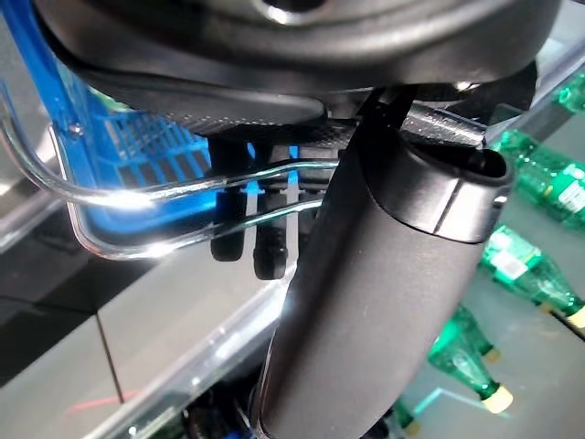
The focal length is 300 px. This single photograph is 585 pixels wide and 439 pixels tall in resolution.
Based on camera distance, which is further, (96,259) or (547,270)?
(96,259)

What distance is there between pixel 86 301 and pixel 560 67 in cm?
103.6

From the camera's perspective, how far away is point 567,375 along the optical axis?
48.3cm

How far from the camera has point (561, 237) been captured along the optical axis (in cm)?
56.6

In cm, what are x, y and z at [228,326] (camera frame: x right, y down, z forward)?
(-10.1, 15.0, 40.1)

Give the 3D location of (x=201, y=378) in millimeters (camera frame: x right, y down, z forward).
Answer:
(-135, 217, 394)

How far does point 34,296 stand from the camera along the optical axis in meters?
0.622

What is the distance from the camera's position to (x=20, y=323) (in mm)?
642

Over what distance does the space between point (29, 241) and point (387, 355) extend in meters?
0.715

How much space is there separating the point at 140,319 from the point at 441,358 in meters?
0.666

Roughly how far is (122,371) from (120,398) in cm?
5.3

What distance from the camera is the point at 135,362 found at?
0.661 meters

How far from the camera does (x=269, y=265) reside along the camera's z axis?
6.50 inches

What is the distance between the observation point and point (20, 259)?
558 millimetres

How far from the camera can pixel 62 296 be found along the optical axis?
66.5 centimetres

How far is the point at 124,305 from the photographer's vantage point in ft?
2.424

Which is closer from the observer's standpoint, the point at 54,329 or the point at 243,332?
the point at 243,332

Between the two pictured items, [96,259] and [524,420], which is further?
[96,259]

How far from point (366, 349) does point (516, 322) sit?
611mm

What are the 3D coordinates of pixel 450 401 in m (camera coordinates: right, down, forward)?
(0.262, 0.326, 0.517)

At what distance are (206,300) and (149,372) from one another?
0.619 ft
